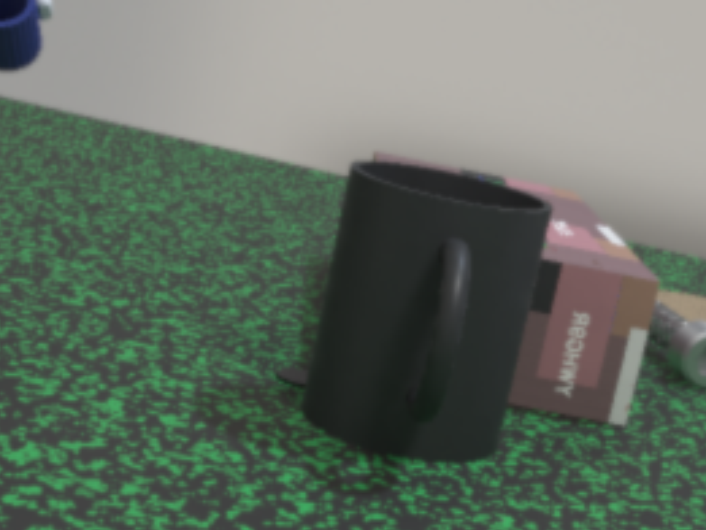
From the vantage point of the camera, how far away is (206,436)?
1.828ft

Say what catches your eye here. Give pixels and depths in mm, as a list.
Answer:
- cap [4,6]: 580 mm

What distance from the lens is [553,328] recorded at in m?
0.67

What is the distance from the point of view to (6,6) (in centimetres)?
58.0

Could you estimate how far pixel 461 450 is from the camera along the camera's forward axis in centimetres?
58.3

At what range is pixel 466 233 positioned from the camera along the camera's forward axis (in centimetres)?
56.1

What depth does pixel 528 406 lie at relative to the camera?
677 millimetres
